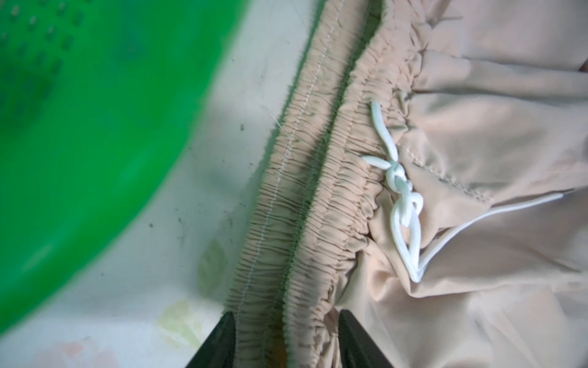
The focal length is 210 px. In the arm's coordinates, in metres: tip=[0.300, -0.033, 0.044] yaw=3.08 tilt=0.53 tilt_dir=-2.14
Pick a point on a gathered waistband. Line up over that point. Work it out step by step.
Gathered waistband: pixel (285, 223)
Spot straight below the gripper: (274, 299)
Error right in the image: about 0.009 m
Error up in the image: about 0.038 m
Image right, in the arm's axes = (cos(yaw), sin(yaw)) = (cos(3.08), sin(3.08)) = (-0.998, 0.062)
Image up, in the arm's axes = (-sin(yaw), cos(yaw)) = (-0.062, -0.998)
Move = error right * image right + error up * image up = 0.009 * (-0.998, 0.062) + 0.038 * (-0.062, -0.998) = (-0.011, -0.037) m
New position = tip + move = (0.300, -0.033) + (-0.011, -0.037) = (0.289, -0.070) m
Distance to move = sqrt((-0.011)^2 + (-0.037)^2) = 0.039 m
Already lined up (within 0.02 m)? 0.039 >= 0.02, so no
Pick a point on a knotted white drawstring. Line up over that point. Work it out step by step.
Knotted white drawstring: pixel (405, 209)
Spot straight below the gripper: (274, 299)
Error right in the image: about 0.073 m
Error up in the image: about 0.045 m
Image right, in the arm's axes = (cos(yaw), sin(yaw)) = (cos(3.08), sin(3.08)) = (-0.998, 0.062)
Image up, in the arm's axes = (-sin(yaw), cos(yaw)) = (-0.062, -0.998)
Move = error right * image right + error up * image up = 0.073 * (-0.998, 0.062) + 0.045 * (-0.062, -0.998) = (-0.076, -0.040) m
New position = tip + move = (0.300, -0.033) + (-0.076, -0.040) = (0.224, -0.073) m
Distance to move = sqrt((-0.076)^2 + (-0.040)^2) = 0.086 m
Already lined up (within 0.02 m)? 0.086 >= 0.02, so no
